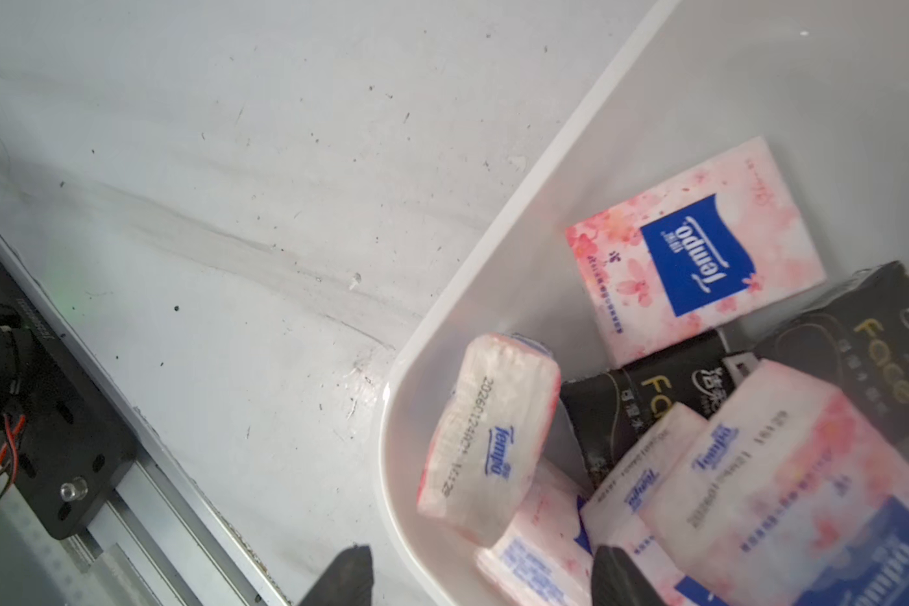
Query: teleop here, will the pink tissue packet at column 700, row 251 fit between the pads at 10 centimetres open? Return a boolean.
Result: true
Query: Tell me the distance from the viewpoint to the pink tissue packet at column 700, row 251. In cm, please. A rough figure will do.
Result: around 15 centimetres
